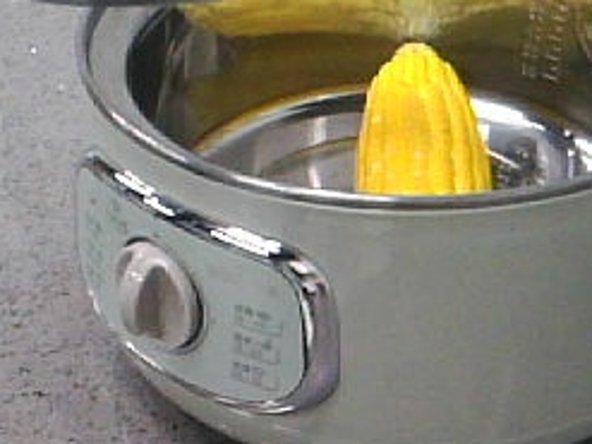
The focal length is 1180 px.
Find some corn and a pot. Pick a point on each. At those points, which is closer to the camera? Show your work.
Corn: at (420, 142), depth ≈ 43.9 cm
Pot: at (334, 327), depth ≈ 36.9 cm
Comparison: 36.9 < 43.9
Answer: pot
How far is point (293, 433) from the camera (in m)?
0.410
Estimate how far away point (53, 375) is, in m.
0.502
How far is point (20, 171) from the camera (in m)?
0.621
